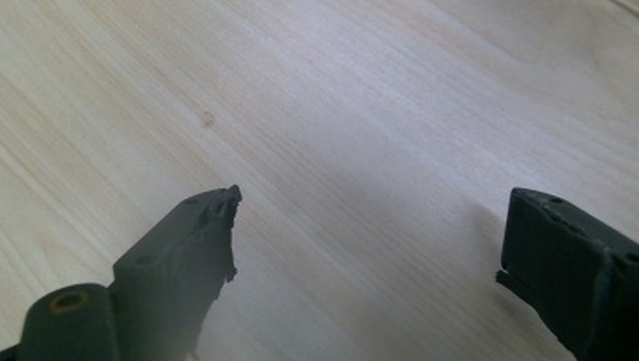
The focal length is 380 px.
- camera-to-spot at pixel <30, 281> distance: 153 millimetres
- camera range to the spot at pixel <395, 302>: 121 millimetres
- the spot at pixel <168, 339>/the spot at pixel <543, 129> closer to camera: the spot at pixel <168, 339>
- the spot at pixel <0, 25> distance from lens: 176 millimetres
